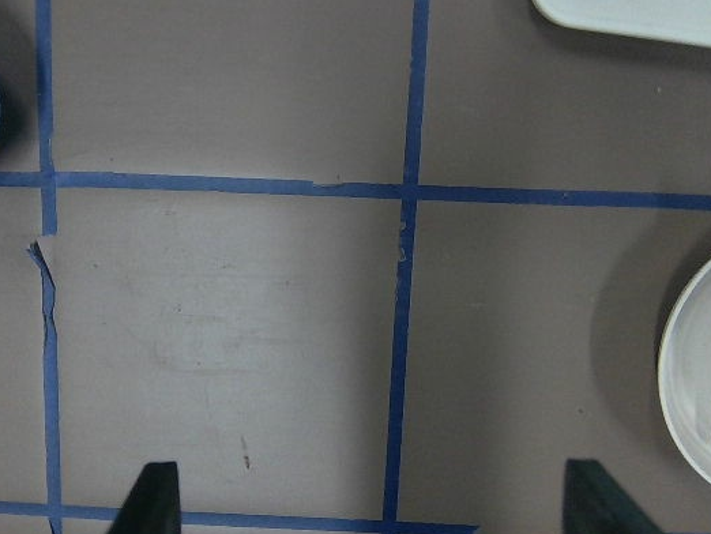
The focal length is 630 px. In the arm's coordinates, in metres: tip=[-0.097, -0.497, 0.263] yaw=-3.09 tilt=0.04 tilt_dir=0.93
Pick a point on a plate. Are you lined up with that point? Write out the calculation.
Plate: at (689, 356)
Spot straight below the gripper: (346, 279)
Error right in the picture ≈ 0.232 m
Error up in the picture ≈ -0.053 m
Picture right, in the arm's axes = (cos(yaw), sin(yaw)) = (cos(-3.09), sin(-3.09)) = (-0.999, -0.052)
Picture up, in the arm's axes = (-sin(yaw), cos(yaw)) = (0.052, -0.999)
Move = error right × picture right + error up × picture up = 0.232 × (-0.999, -0.052) + (-0.053) × (0.052, -0.999) = (-0.235, 0.041) m
Goal = tip + move = (-0.097, -0.497) + (-0.235, 0.041) = (-0.332, -0.456) m
Distance to move = √((-0.235)² + 0.041²) = 0.239 m
Lined up (within 0.02 m)? 0.239 ≥ 0.02, so no
